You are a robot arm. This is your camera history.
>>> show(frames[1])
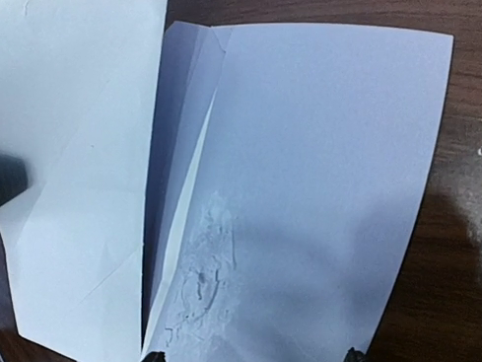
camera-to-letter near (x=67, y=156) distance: 5.5 inches
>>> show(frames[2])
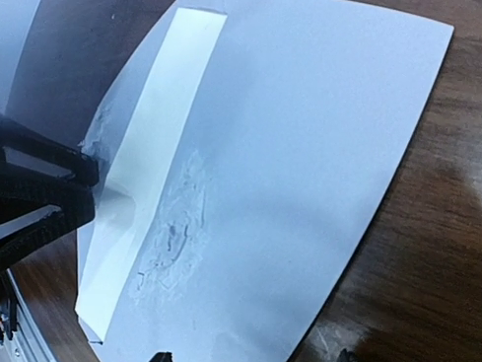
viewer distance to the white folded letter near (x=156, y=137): 6.1 inches
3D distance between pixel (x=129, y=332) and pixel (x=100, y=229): 2.3 inches
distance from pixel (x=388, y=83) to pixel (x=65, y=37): 12.9 inches
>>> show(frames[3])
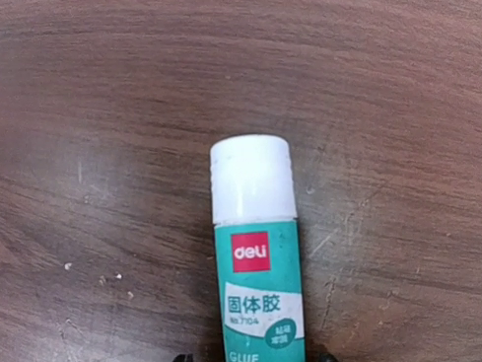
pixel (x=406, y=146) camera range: 4.2 inches
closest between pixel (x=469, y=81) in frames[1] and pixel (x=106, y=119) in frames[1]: pixel (x=469, y=81) in frames[1]
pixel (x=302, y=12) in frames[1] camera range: 5.0 inches
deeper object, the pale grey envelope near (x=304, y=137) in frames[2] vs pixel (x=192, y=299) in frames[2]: pixel (x=192, y=299) in frames[2]
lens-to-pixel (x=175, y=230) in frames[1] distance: 5.6 inches
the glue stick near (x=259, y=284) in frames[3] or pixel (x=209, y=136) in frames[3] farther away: pixel (x=209, y=136) in frames[3]
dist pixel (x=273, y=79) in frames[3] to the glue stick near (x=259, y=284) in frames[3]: 2.8 inches
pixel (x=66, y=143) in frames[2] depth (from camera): 9.6 inches
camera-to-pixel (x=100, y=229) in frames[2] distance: 6.9 inches
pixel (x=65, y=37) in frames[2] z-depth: 11.6 inches
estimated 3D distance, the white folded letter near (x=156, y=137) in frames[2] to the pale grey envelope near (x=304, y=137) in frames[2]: 3.0 inches
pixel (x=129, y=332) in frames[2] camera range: 6.2 inches
